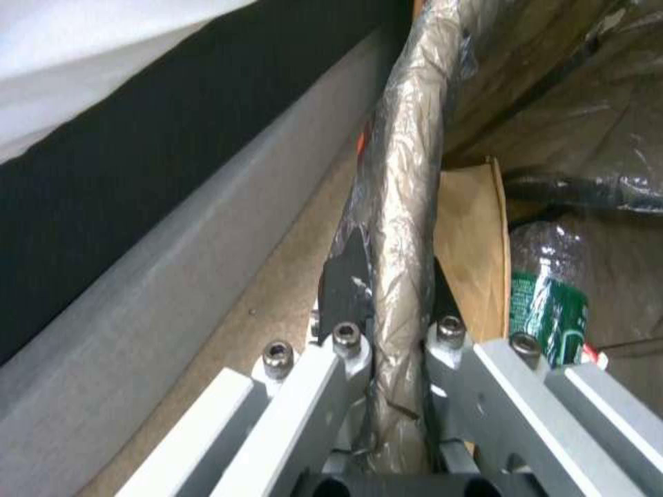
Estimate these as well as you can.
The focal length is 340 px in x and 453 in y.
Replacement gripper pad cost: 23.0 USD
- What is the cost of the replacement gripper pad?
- 23.0 USD
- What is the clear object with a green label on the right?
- A plastic bottle
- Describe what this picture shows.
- A gripper with pale metal fingers is around a long tube-like object covered in shiny, wrinkled plastic, with a grey and black surface to the left and more clear plastic to the right.
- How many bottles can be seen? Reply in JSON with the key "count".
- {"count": 1}
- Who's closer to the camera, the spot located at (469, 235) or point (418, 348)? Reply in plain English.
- Point (418, 348), by the look of it.
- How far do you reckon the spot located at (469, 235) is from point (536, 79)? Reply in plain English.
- Approximately 8.4 centimetres.
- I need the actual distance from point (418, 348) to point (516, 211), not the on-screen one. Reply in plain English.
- ~20.9 centimetres
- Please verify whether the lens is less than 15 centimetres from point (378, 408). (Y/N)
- Y
